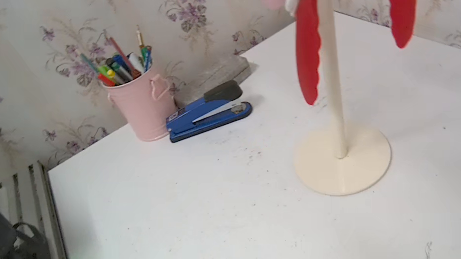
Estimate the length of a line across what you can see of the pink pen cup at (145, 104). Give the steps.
True size ≈ 10.9 cm
Edges: (134, 79), (160, 138)
Size in the image = √((160 − 134)² + (138 − 79)²) = 64 px
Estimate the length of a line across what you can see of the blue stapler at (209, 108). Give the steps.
True size ≈ 13.6 cm
Edges: (166, 126), (239, 97)
Size in the image = √((239 − 166)² + (126 − 97)²) = 79 px
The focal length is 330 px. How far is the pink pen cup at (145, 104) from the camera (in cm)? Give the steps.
Depth = focal length × true size / size in the image = 330 × 10.9 / 64 = 56.2 cm
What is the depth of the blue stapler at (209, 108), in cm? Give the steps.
Depth = focal length × true size / size in the image = 330 × 13.6 / 79 = 56.8 cm
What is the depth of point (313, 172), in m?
0.48
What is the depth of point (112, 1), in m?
0.63
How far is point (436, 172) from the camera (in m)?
0.43
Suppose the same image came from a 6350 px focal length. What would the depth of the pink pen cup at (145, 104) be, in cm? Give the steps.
Depth = focal length × true size / size in the image = 6350 × 10.9 / 64 = 1081.5 cm
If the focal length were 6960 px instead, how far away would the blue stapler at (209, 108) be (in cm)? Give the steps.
Depth = focal length × true size / size in the image = 6960 × 13.6 / 79 = 1198.2 cm
